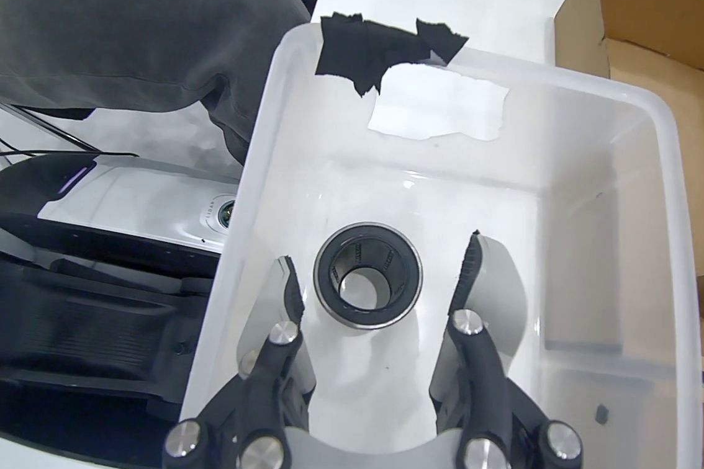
How long is the white label in actual size? I need it in centimetres.

About 7.0 cm.

